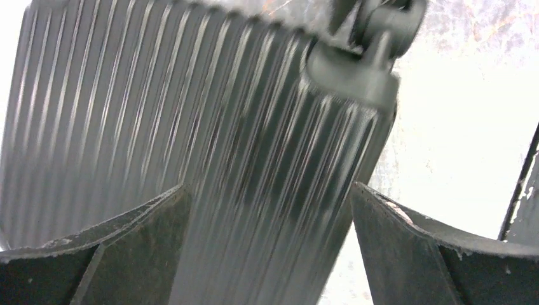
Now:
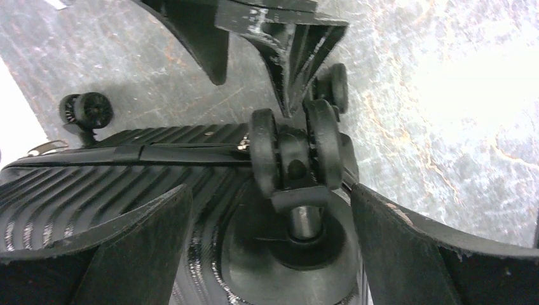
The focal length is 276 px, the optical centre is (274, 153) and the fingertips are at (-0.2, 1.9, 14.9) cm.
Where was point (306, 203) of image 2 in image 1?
[391, 27]
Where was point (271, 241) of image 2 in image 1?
[352, 53]
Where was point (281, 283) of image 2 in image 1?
[351, 73]
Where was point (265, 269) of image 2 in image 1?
[343, 62]
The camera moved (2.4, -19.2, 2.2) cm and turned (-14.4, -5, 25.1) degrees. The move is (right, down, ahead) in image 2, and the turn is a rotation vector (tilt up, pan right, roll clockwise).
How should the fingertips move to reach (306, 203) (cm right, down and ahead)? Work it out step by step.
In image 1: (391, 27)
Lens distortion: small
Corrected for the turn = (391, 27) rotated by (14.4, 5, -25.1) degrees = (348, -132)
Disparity in y = -132 − 203 = -335 px
Pixels from centre = -132 − 153 = -285 px
Depth = (focal length × move down − pixels from centre × move ahead) ÷ disparity = (276 × (-19.2) − (-285) × 2.2) ÷ (-335) = (-5299.2 − (-627)) ÷ (-335) = -4672.2 ÷ (-335) = 13.9 cm
Right of the camera = (x − centre x) × depth ÷ focal length = (306 − 274) × 13.9 ÷ 276 = 1.6 cm
Down from the camera = (y − centre y) × depth ÷ focal length = (203 − 153) × 13.9 ÷ 276 = 2.5 cm
Offset = (right, down, depth) − fingertips = (1.6, 2.5, 13.9) − (-0.2, 1.9, 14.9) = (1.8, 0.6, -1.0) cm
Is that point where the fingertips would close? yes
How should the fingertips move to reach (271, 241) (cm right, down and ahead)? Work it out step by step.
In image 1: (352, 53)
Lens distortion: small
Corrected for the turn = (352, 53) rotated by (14.4, 5, -25.1) degrees = (316, -73)
Disparity in y = -73 − 241 = -314 px
Pixels from centre = -73 − 153 = -226 px
Depth = (focal length × move down − pixels from centre × move ahead) ÷ disparity = (276 × (-19.2) − (-226) × 2.2) ÷ (-314) = (-5299.2 − (-497.2)) ÷ (-314) = -4802 ÷ (-314) = 15.3 cm
Right of the camera = (x − centre x) × depth ÷ focal length = (271 − 274) × 15.3 ÷ 276 = -0.2 cm
Down from the camera = (y − centre y) × depth ÷ focal length = (241 − 153) × 15.3 ÷ 276 = 4.9 cm
Offset = (right, down, depth) − fingertips = (-0.2, 4.9, 15.3) − (-0.2, 1.9, 14.9) = (0.0, 3.0, 0.4) cm
Is that point where the fingertips would close? no
